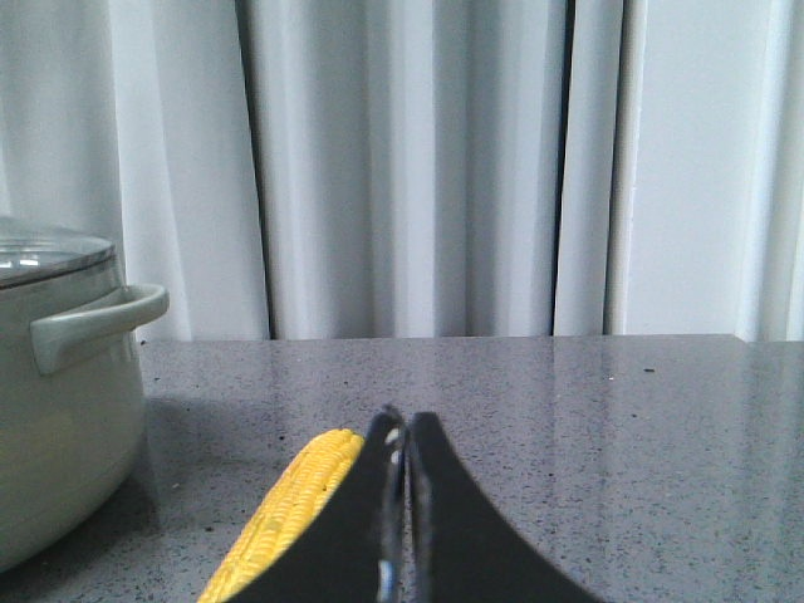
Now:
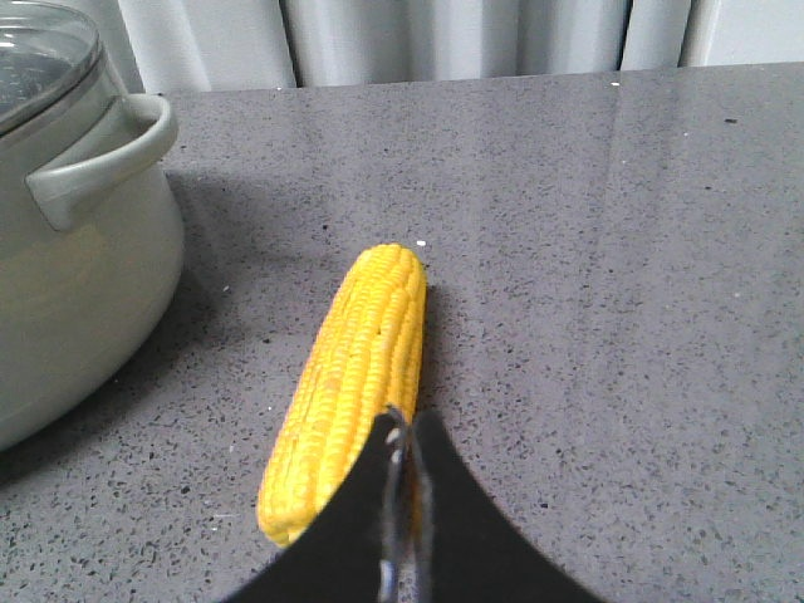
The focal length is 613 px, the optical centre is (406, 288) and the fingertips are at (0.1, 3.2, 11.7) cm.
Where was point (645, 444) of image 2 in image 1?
out of view
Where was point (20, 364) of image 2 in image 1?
out of view
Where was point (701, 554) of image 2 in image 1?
out of view
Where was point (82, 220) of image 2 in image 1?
[64, 373]
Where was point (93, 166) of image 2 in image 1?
[90, 317]
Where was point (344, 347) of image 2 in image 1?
[289, 498]
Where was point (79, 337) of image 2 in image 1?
[28, 488]
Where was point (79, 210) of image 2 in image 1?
[67, 357]
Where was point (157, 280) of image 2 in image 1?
[113, 455]
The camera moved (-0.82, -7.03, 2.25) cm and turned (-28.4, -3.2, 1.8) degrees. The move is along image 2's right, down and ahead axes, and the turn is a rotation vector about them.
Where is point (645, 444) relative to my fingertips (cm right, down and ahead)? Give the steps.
In image 1: out of view, so can't triangulate
Estimated depth: about 26.6 cm
Right of the camera: about 10.2 cm
Down from the camera: about 6.7 cm
Offset = (right, down, depth) - fingertips = (10.2, 6.7, 26.6) - (0.1, 3.2, 11.7) = (10.1, 3.5, 14.9) cm
Between the fingers? no
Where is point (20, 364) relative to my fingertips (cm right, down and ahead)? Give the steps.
In image 1: out of view, so can't triangulate
Estimated depth: about 24.9 cm
Right of the camera: about -15.5 cm
Down from the camera: about 3.1 cm
Offset = (right, down, depth) - fingertips = (-15.5, 3.1, 24.9) - (0.1, 3.2, 11.7) = (-15.6, -0.1, 13.2) cm
Between the fingers? no
